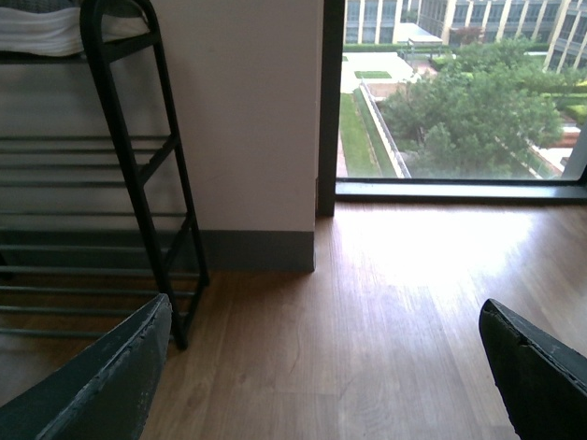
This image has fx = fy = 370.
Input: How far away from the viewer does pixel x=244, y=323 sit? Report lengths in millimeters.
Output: 744
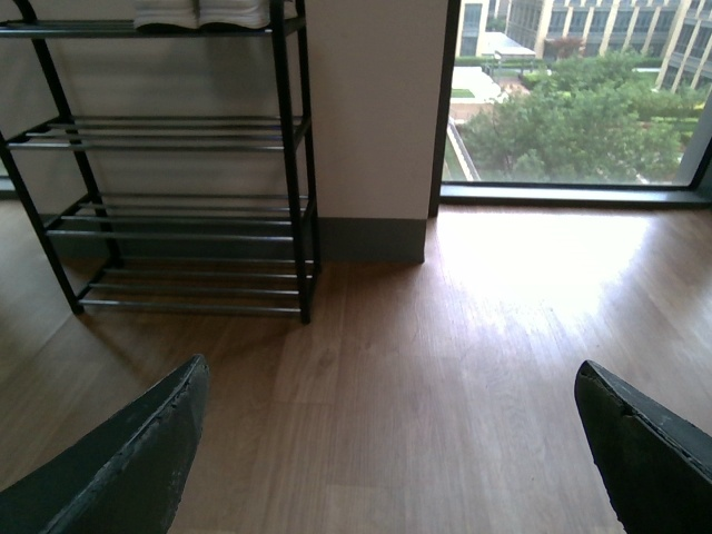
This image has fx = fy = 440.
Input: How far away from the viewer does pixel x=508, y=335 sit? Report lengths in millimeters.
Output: 849
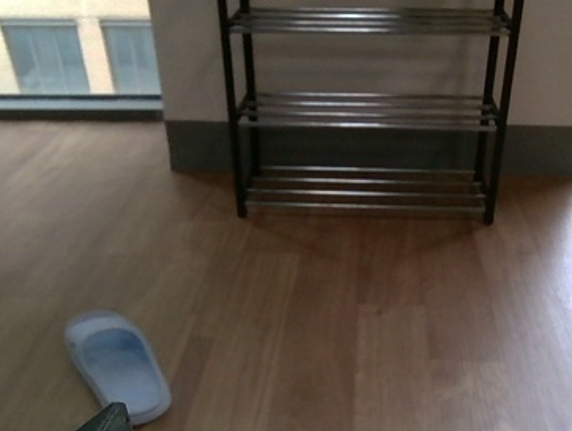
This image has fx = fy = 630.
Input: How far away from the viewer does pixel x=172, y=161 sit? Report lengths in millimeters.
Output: 1496
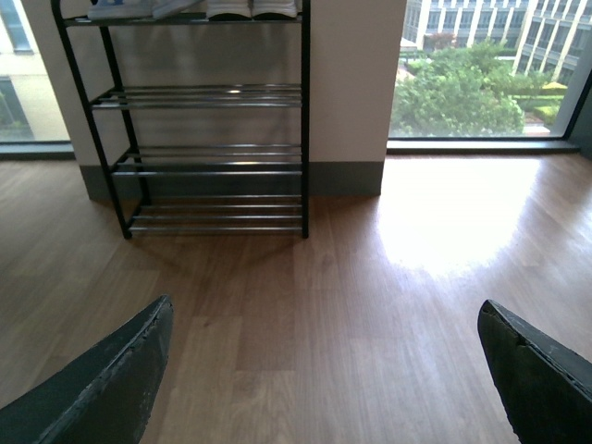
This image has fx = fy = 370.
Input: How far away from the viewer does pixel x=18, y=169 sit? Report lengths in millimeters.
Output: 1418
